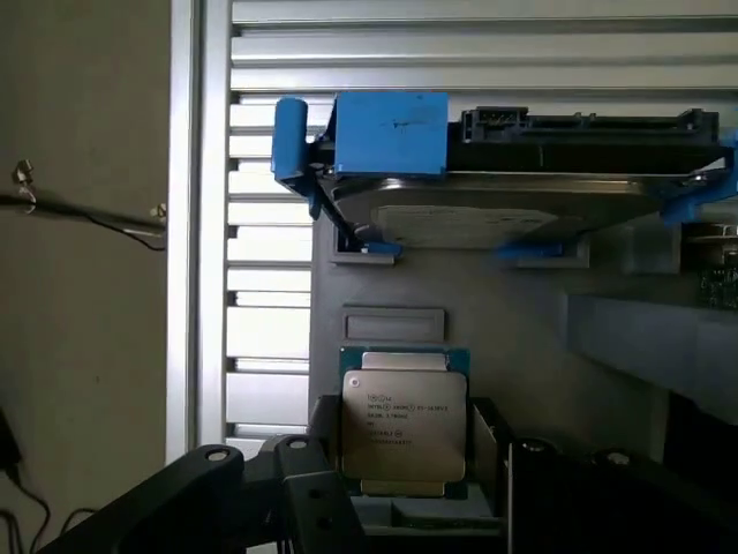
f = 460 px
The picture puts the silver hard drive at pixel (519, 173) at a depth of 109 mm.
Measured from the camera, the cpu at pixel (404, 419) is 140 mm away.
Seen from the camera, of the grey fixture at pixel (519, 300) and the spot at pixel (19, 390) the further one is the spot at pixel (19, 390).
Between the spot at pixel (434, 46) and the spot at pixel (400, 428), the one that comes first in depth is the spot at pixel (400, 428).
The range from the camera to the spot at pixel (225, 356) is 272 mm.
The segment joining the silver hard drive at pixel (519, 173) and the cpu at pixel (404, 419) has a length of 79 mm.
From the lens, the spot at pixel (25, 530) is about 1160 mm away.
